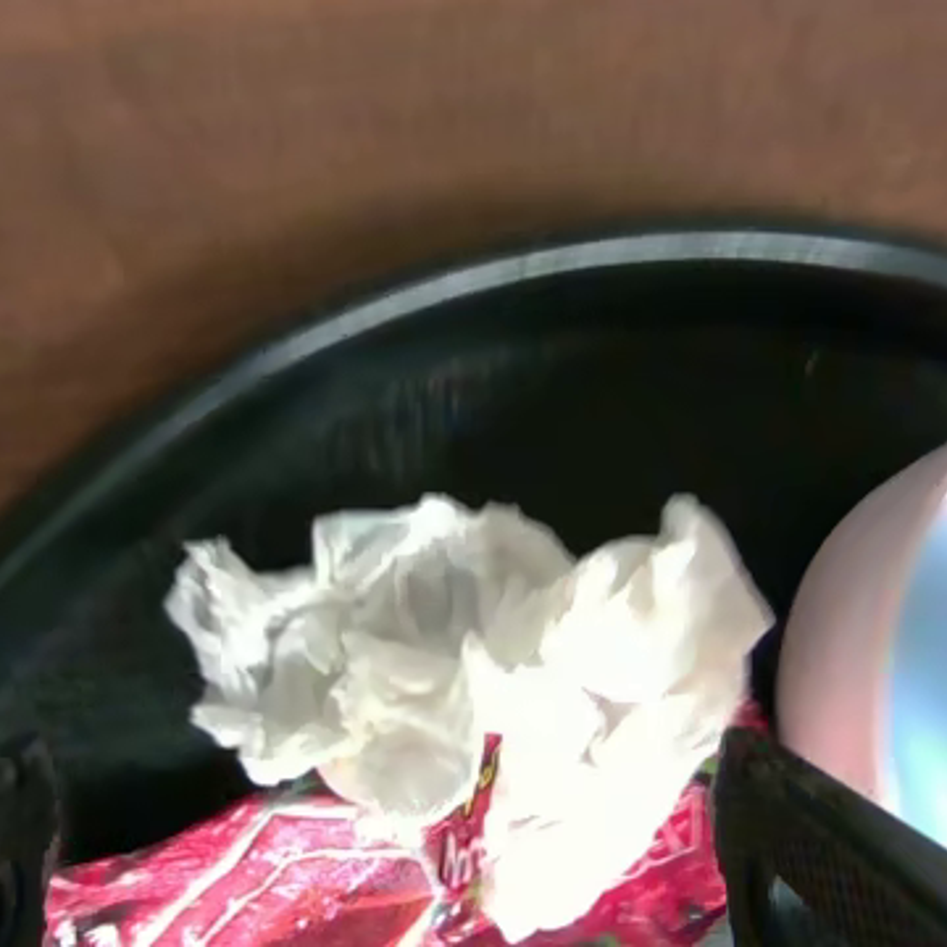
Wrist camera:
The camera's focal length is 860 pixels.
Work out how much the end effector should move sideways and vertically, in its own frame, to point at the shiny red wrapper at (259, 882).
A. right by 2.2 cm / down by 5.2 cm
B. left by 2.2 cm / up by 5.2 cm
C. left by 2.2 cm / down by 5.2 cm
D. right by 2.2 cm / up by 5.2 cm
C
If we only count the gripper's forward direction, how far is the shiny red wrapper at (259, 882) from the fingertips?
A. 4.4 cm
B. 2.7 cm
B
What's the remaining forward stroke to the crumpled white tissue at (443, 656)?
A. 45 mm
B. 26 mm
A
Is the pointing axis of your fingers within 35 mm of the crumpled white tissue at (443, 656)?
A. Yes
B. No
A
